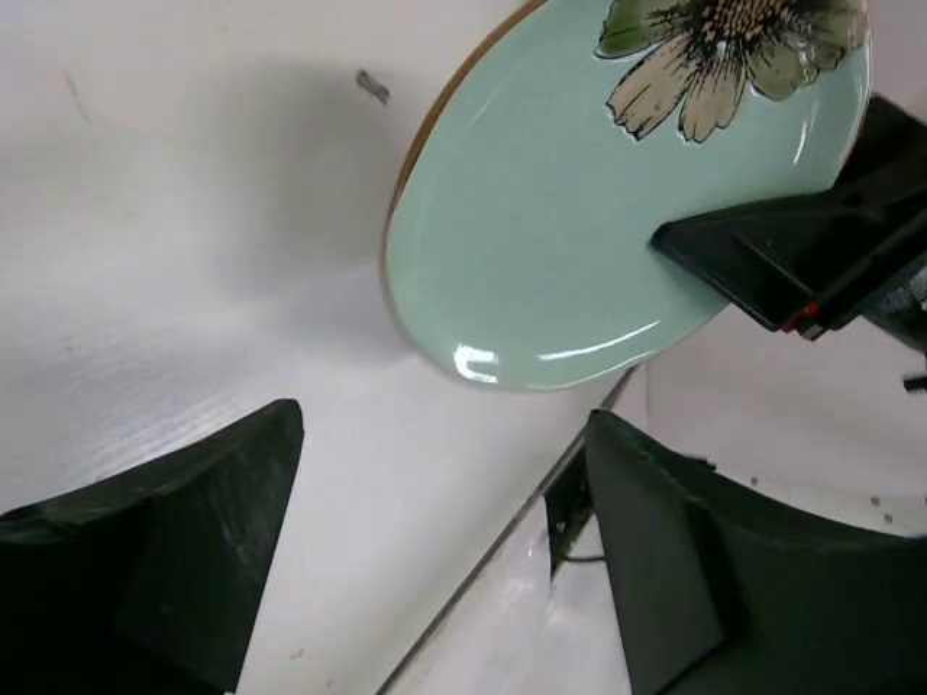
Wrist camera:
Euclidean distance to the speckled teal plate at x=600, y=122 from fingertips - 11.9cm
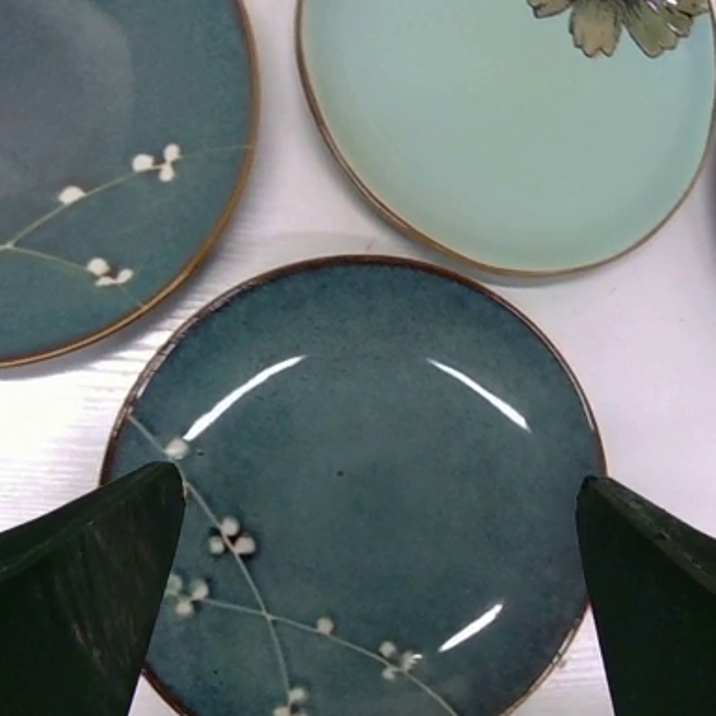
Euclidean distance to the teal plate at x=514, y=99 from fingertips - 24.4cm
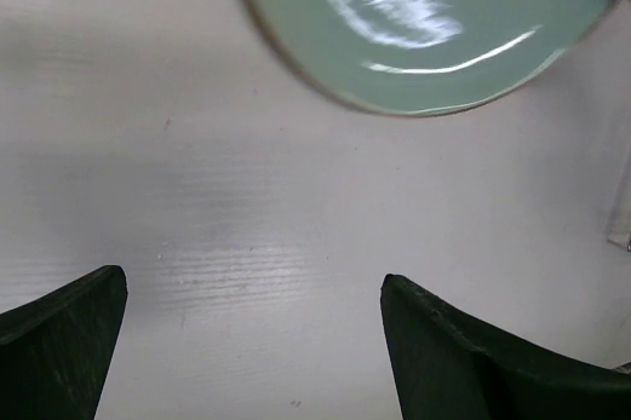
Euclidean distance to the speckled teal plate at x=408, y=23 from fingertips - 19.7cm
